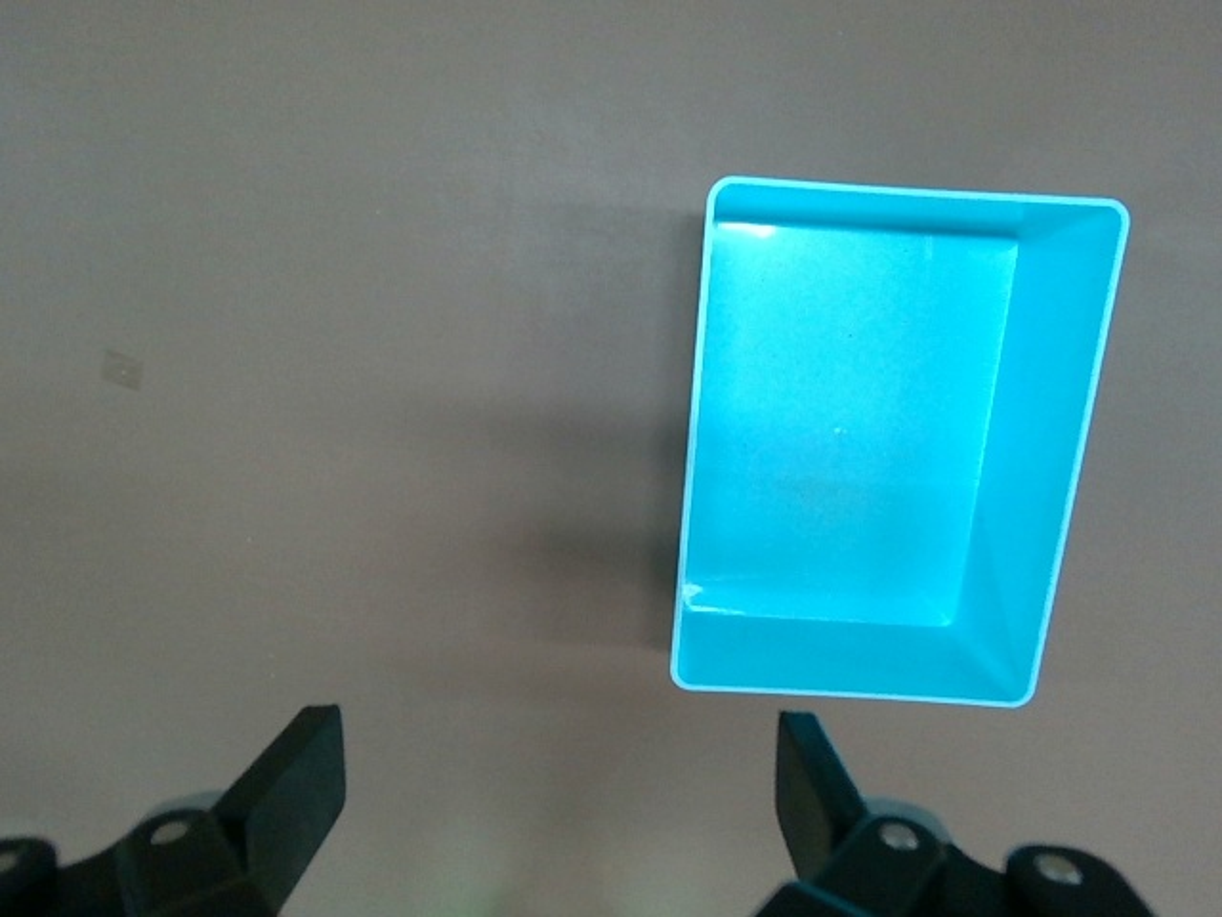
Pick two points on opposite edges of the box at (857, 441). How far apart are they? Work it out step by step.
Physical size: about 25.5 cm
Endpoints: (690, 428), (1080, 459)
Size in the image = sqrt((1080 - 690)^2 + (459 - 428)^2) = 391 px
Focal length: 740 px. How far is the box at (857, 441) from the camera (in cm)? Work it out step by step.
Distance = focal length * physical size / size in the image = 740 * 25.5 / 391 = 48.3 cm
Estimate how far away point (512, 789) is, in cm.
62.2
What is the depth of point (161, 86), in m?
0.507
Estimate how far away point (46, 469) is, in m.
0.567
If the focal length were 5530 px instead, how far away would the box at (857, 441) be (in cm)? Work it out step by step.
Distance = focal length * physical size / size in the image = 5530 * 25.5 / 391 = 360.7 cm
